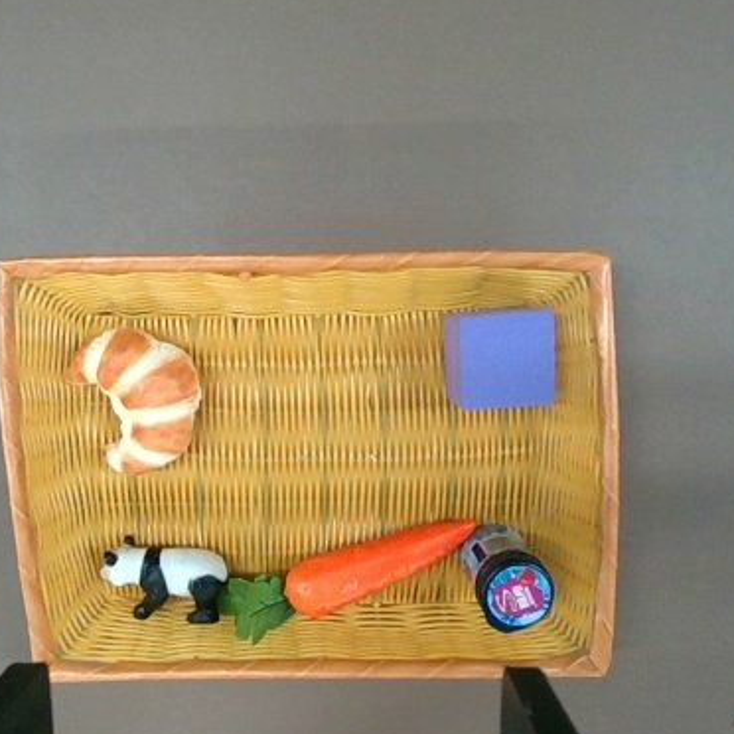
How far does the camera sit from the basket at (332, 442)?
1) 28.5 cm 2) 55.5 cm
2
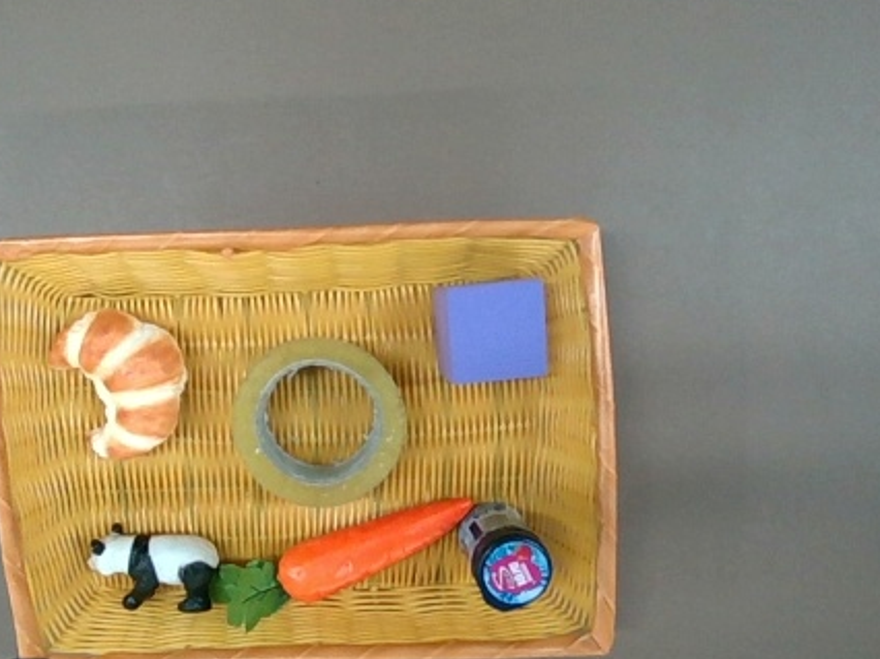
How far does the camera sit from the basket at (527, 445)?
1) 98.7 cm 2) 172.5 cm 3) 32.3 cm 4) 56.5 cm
4
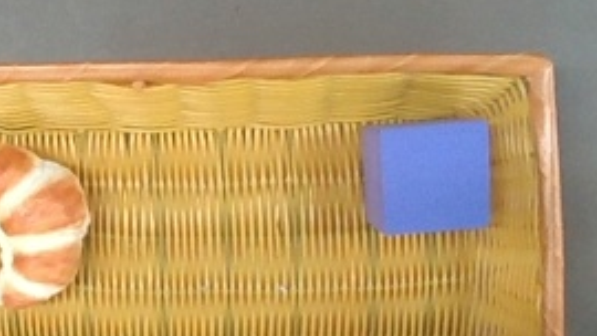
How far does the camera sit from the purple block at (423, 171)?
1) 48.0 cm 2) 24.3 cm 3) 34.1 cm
1
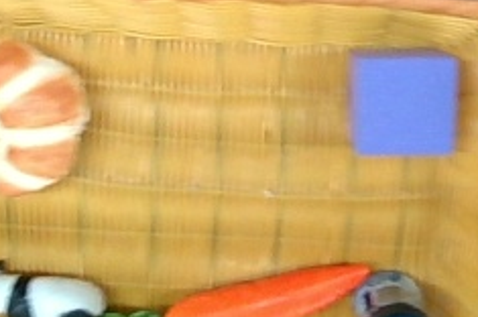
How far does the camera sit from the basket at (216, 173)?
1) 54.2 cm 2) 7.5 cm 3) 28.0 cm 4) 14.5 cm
1
